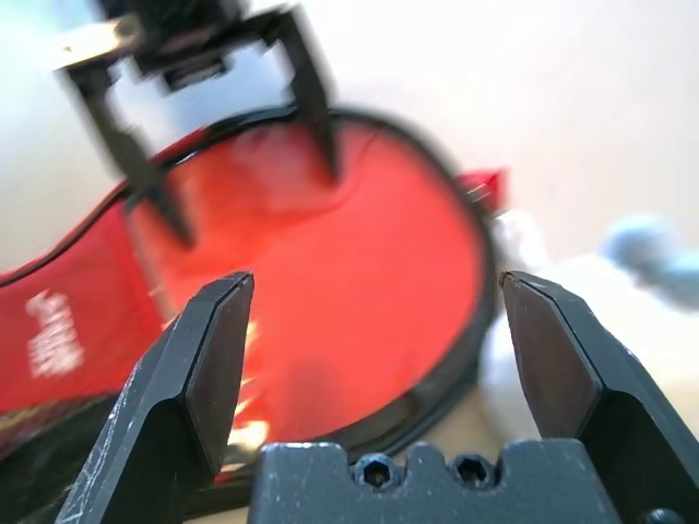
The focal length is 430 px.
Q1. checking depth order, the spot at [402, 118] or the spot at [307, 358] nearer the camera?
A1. spot at [307, 358]

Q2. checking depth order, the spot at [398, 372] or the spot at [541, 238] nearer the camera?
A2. spot at [398, 372]

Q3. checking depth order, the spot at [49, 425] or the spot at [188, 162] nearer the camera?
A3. spot at [49, 425]

